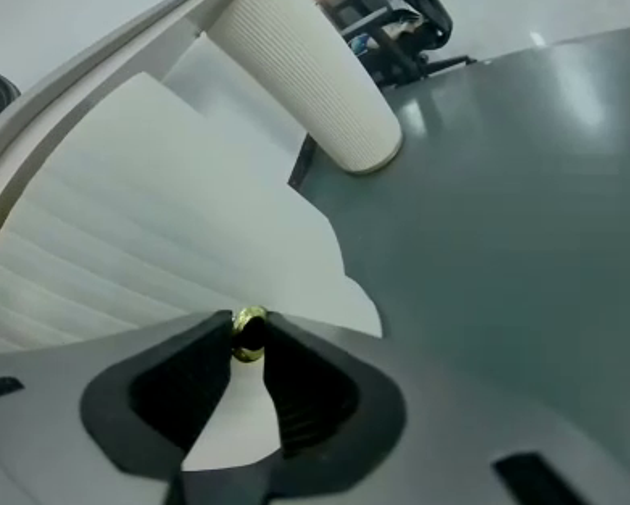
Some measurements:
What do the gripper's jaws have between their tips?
A small, shiny gold-coloured object is between the tips of the jaws.
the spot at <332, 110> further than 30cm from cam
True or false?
True.
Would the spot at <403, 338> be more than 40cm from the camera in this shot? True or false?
True.
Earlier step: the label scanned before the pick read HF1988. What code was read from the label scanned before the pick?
HF1988
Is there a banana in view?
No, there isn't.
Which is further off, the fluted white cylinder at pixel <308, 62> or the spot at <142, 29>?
fluted white cylinder at pixel <308, 62>
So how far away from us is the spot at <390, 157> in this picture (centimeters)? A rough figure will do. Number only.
84
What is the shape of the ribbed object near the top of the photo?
It looks like a cylinder with a rounded end.
